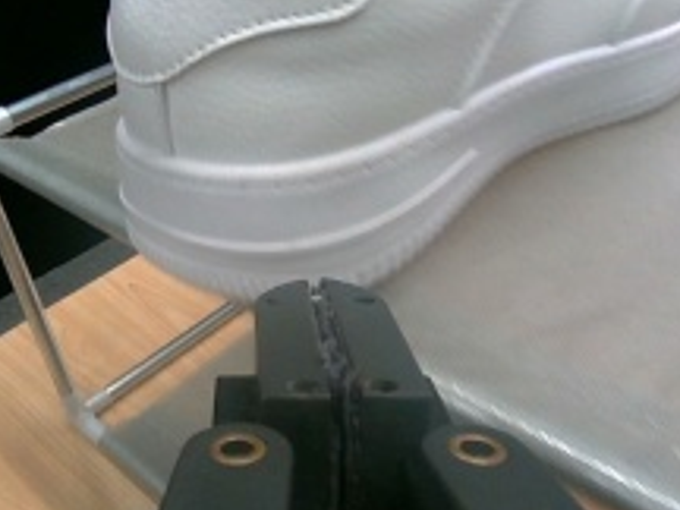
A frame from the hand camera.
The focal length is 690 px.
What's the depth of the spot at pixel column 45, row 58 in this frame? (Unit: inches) 45.6 in
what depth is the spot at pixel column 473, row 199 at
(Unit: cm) 22.4 cm
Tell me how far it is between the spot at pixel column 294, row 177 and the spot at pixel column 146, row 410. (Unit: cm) 28.2 cm
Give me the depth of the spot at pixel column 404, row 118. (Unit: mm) 162 mm
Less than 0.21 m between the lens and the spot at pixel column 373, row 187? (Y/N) Y
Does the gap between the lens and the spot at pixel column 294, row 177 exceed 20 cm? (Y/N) N
